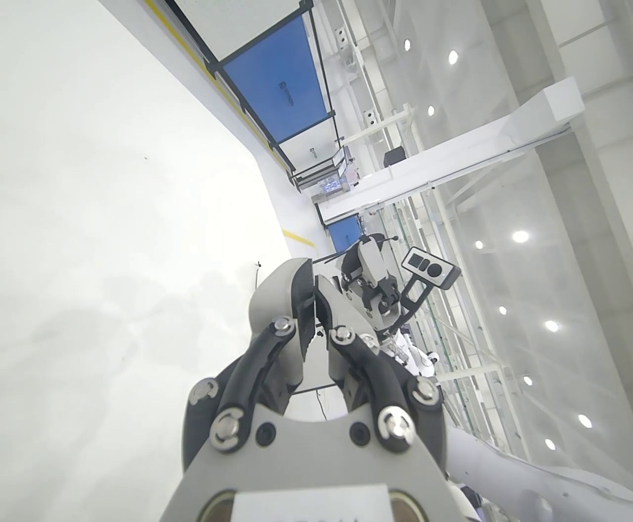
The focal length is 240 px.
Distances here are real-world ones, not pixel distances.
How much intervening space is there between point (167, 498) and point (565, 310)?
13.488 feet

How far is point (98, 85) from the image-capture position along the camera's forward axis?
24.1 centimetres

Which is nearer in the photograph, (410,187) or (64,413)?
(64,413)

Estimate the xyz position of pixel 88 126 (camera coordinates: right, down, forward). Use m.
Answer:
(-0.227, -0.153, 0.218)

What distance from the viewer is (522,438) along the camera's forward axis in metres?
3.937

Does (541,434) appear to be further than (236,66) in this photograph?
Yes

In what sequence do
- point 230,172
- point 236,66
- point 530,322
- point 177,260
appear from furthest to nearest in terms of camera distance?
point 530,322, point 236,66, point 230,172, point 177,260

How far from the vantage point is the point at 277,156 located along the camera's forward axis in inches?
118.90

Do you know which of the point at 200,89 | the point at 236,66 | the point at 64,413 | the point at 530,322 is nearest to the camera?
the point at 64,413

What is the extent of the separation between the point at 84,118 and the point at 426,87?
497.2cm

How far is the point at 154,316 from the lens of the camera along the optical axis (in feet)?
0.736

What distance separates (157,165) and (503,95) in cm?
386.5

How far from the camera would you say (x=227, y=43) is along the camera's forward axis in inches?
66.29

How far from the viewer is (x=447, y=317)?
475.7 cm

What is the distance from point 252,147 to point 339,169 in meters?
1.469

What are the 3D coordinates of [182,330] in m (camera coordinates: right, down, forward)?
(-0.144, 0.059, 0.248)

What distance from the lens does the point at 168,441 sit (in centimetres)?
19.5

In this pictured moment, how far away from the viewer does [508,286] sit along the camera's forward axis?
3469mm

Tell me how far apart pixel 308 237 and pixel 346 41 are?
3.696 metres

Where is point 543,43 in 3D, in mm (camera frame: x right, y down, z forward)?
(2185, -2207, 1898)

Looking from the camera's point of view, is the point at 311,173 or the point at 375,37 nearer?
the point at 311,173

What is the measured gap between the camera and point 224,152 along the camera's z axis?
0.491 meters

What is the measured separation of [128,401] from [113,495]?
0.062m
